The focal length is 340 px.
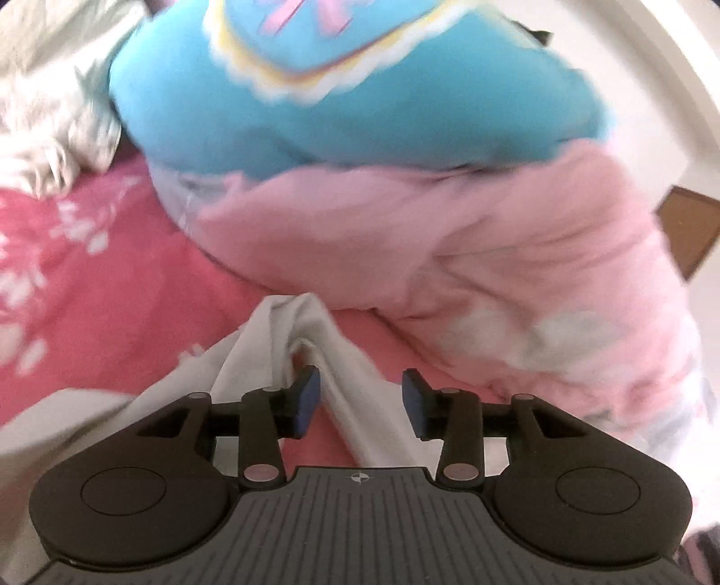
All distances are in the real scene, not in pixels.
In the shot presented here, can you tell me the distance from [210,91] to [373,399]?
187 mm

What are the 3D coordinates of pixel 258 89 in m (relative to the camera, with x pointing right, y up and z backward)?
(-0.052, 0.106, -0.140)

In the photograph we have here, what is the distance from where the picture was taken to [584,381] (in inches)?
12.12

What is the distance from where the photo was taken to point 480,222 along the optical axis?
191mm

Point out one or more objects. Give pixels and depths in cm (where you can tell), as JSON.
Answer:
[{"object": "blue pillow", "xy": [360, 108], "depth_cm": 13.8}, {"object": "white garment", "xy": [310, 342], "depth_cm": 17.3}, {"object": "rolled pink quilt", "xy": [472, 253]}, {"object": "red-pink bedspread", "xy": [90, 287]}]

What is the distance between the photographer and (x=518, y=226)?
0.646 feet

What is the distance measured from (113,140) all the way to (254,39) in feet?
0.749

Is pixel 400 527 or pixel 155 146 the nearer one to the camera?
pixel 400 527

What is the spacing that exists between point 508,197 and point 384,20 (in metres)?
0.120

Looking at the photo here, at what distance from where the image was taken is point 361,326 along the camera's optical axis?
0.253m

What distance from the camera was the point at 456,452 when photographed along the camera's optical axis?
0.069m

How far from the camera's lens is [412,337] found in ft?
0.935

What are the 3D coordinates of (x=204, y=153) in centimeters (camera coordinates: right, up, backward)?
(-9.9, 9.1, -18.0)

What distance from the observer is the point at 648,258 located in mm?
232

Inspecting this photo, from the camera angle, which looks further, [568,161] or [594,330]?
[594,330]

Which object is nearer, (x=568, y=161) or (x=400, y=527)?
(x=400, y=527)

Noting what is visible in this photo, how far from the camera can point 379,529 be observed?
4.8 cm

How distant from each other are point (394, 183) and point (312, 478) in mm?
150
